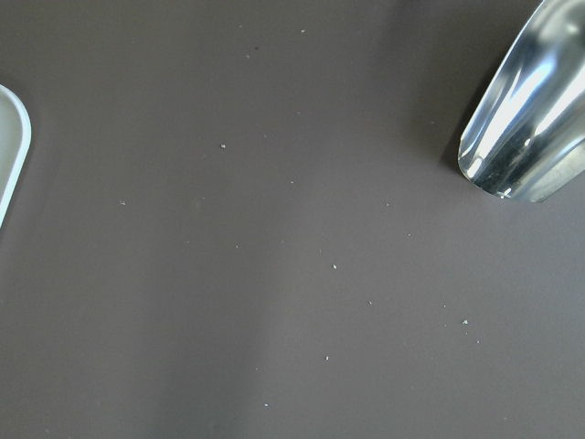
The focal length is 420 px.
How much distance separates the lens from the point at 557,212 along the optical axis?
0.293m

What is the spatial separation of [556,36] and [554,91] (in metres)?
0.033

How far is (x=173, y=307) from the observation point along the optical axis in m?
0.315

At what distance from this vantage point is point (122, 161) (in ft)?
1.003

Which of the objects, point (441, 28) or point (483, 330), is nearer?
point (441, 28)

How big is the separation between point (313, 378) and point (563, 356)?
0.181 m

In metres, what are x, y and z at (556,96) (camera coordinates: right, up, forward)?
(0.164, 0.076, 0.263)

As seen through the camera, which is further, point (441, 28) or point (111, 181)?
point (111, 181)

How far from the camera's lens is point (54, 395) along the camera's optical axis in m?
0.328

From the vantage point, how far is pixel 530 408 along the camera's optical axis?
1.012ft

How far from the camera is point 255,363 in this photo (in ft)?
1.039

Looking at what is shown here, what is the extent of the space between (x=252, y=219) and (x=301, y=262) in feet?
0.155

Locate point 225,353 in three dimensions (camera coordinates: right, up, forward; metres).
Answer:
(-0.051, -0.101, 0.317)

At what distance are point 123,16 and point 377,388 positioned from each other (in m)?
0.323

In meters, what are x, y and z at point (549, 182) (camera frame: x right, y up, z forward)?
(0.166, 0.023, 0.274)

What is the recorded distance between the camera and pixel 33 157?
1.013ft

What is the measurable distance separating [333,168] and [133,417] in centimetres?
24.4

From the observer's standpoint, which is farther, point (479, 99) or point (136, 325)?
point (136, 325)

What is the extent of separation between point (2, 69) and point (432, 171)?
316 millimetres

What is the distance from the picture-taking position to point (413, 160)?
29.5cm

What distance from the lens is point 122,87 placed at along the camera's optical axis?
300 mm
